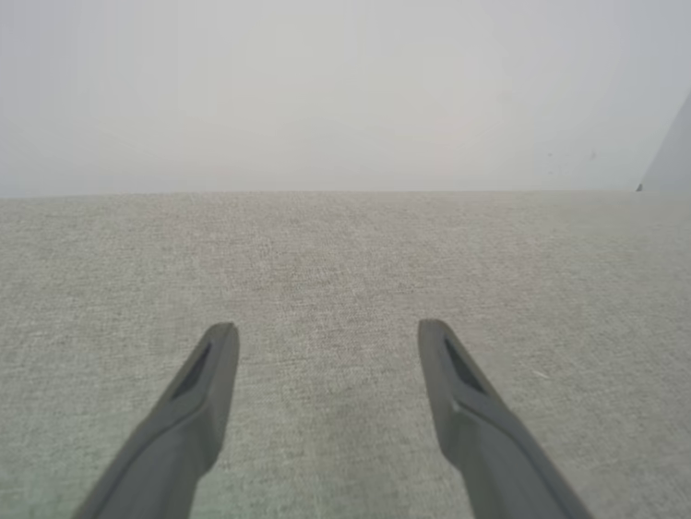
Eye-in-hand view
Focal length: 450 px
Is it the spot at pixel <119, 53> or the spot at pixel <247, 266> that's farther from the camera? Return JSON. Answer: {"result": "spot at pixel <119, 53>"}
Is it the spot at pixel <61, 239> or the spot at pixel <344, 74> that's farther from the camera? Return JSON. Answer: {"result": "spot at pixel <344, 74>"}
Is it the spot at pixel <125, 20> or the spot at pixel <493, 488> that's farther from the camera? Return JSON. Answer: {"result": "spot at pixel <125, 20>"}
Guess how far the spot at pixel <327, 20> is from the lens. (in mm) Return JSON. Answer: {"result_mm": 385}
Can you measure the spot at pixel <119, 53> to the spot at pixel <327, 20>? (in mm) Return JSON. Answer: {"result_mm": 173}
